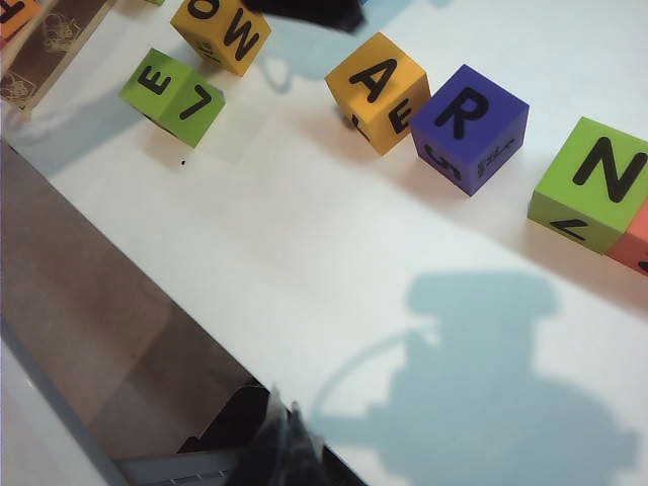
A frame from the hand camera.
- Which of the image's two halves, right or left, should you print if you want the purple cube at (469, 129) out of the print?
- left
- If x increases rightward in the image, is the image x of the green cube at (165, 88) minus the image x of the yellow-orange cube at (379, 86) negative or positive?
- negative
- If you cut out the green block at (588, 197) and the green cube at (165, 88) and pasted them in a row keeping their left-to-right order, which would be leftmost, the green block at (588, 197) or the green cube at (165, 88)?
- the green cube
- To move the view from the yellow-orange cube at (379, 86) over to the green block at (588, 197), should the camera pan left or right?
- right
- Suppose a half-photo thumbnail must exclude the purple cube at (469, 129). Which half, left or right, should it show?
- left
